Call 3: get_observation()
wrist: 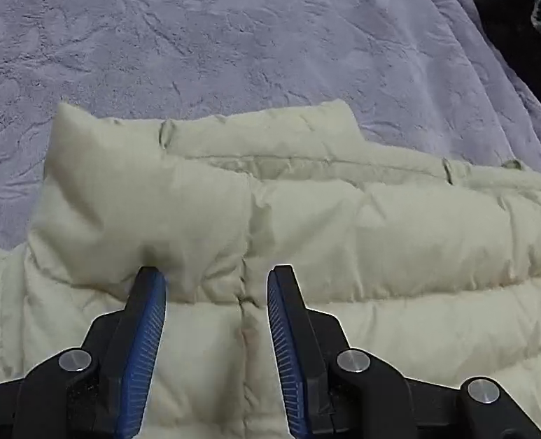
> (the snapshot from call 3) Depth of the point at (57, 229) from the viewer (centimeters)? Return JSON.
{"value_cm": 13.1}
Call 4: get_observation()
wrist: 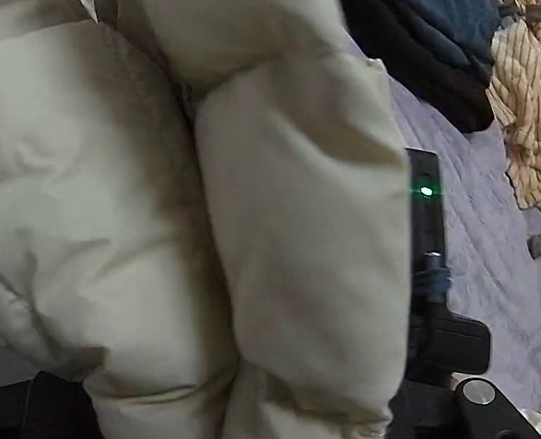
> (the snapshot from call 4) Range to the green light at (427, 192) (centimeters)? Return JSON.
{"value_cm": 23.9}
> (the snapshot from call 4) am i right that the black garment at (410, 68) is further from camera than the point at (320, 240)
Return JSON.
{"value": true}
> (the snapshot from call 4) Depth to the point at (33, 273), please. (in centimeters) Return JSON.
{"value_cm": 5.9}
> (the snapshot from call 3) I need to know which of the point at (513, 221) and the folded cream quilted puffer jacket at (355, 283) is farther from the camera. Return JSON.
{"value": "point at (513, 221)"}
